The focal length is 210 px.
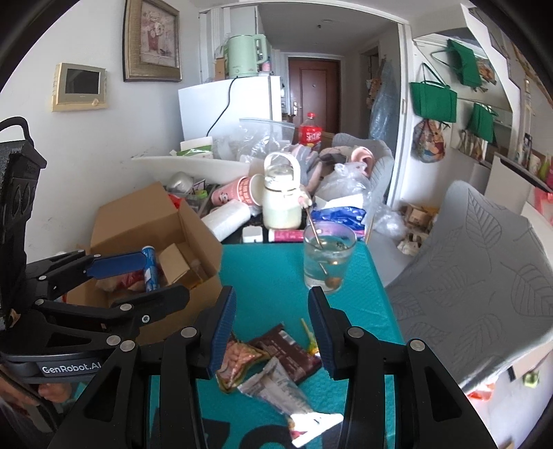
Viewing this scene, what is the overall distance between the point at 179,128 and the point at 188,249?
36.37 inches

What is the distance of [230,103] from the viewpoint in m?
0.84

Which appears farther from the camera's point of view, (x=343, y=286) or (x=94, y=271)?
(x=343, y=286)

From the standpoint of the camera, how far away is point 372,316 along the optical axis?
1.029 feet

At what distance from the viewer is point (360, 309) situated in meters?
0.33

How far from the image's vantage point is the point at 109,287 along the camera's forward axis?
321mm

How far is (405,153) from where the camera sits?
1.52m

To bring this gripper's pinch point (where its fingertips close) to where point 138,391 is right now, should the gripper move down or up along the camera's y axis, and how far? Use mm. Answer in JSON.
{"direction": "down", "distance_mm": 18}

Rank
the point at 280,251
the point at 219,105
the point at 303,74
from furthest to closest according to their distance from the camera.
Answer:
the point at 303,74 → the point at 219,105 → the point at 280,251

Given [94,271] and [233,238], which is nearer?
[94,271]

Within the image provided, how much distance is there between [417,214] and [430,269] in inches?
56.97

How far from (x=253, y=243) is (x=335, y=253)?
0.23 metres

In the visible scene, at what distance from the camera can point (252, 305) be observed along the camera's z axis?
0.35 metres

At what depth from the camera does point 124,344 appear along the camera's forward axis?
0.203 feet

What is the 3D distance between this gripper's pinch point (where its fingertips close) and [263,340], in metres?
0.19

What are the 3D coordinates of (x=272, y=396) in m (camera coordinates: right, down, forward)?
(0.000, 0.179, 0.187)

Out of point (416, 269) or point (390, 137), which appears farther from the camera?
point (390, 137)

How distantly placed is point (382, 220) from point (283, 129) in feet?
4.73

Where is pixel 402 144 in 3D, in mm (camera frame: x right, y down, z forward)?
(1144, -800, 1485)

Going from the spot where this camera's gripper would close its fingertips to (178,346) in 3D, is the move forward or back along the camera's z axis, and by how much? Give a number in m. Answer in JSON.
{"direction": "back", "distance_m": 0.062}

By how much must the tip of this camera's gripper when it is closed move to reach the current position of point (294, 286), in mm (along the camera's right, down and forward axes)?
(39, 57, 254)

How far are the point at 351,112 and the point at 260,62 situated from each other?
2624mm

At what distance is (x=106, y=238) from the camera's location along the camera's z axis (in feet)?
1.20

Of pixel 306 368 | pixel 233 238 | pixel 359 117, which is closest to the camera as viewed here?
pixel 306 368

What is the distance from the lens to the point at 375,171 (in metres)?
0.47

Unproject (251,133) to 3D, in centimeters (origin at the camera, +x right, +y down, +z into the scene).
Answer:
(-6.5, -32.0, 60.6)

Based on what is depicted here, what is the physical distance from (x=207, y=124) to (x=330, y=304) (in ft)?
3.18
